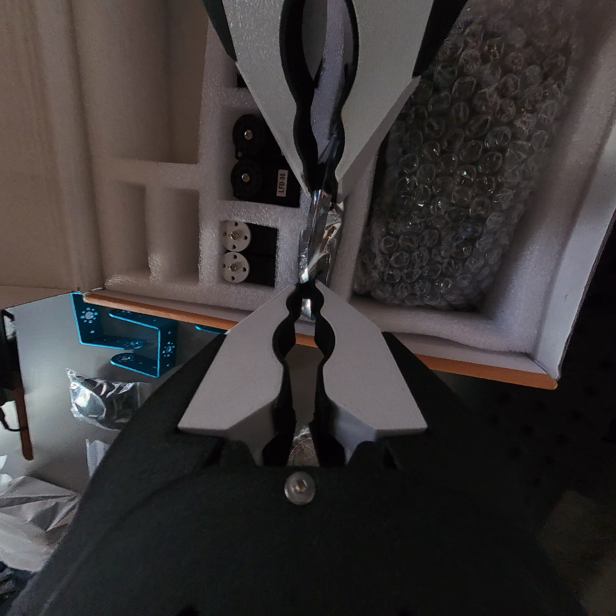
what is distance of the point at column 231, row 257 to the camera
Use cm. Approximately 17 cm
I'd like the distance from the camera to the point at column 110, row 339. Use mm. Approximately 279 mm
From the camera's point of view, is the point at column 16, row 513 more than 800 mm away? Nope
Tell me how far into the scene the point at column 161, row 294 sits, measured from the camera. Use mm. Approximately 177 mm
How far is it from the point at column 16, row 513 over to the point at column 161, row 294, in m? Approximately 0.43 m
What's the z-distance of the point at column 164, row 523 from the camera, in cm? Approximately 5 cm
